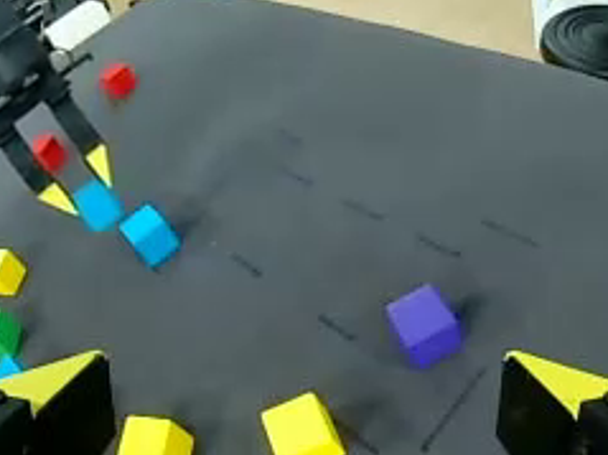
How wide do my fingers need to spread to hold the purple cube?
3.2 cm.
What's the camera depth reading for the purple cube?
27.2 cm.
